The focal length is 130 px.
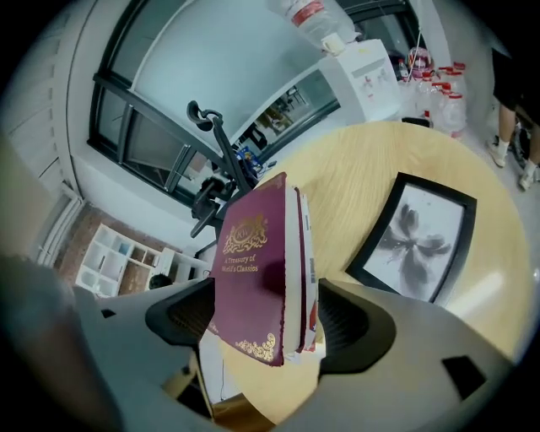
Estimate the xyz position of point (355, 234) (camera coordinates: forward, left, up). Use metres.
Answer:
(0.152, -0.116, -0.022)

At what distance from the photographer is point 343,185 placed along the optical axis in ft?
0.64

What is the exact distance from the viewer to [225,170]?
1257mm

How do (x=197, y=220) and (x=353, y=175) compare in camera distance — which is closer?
(x=353, y=175)

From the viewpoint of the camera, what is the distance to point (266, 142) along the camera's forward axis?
126.1 cm

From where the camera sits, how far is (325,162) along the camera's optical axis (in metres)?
0.24

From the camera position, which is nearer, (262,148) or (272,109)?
(272,109)

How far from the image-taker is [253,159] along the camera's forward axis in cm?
112.9

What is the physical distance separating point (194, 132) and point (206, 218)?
39.06 inches

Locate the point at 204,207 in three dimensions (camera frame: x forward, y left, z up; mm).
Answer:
(1428, 770, 112)

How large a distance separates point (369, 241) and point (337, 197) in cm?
8.9

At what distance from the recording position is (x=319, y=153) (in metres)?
0.27

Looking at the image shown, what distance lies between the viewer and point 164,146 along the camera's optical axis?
1.15 metres

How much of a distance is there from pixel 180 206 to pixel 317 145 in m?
1.88

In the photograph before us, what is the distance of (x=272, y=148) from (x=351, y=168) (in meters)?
1.15

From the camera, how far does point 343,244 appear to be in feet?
0.52

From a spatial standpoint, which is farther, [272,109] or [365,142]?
[272,109]

